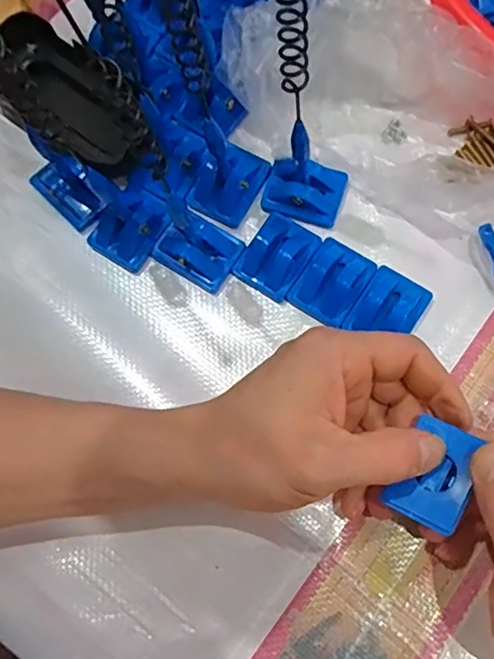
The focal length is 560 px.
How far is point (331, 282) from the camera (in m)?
0.303
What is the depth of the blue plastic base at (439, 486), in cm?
24.3
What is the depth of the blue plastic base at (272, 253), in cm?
31.0
